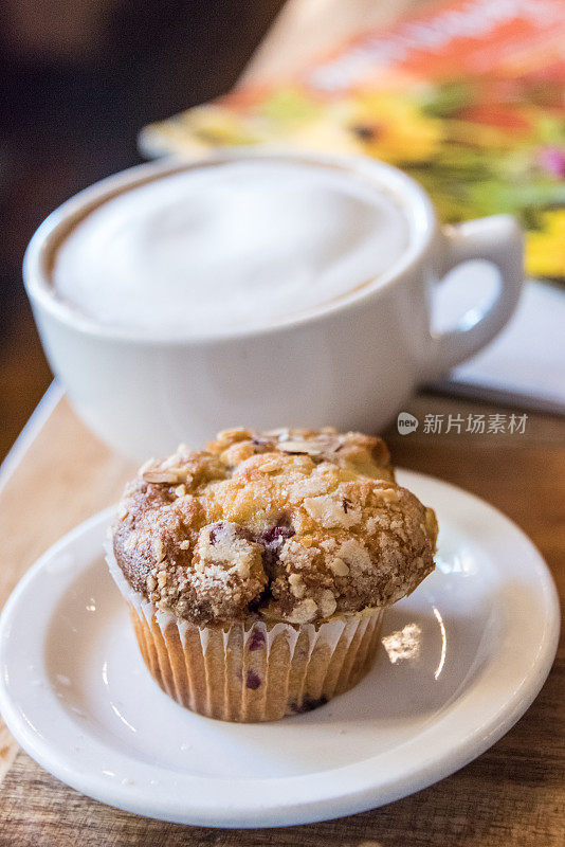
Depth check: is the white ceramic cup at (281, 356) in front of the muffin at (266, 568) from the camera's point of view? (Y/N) N
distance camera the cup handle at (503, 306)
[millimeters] The depth is 431 mm.
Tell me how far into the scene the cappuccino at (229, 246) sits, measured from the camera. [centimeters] The depth is 41.3 cm.
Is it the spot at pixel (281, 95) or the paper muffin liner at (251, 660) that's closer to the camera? Looks like the paper muffin liner at (251, 660).
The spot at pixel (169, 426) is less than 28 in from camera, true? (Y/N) Y
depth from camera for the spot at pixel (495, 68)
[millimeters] Around 606 mm.
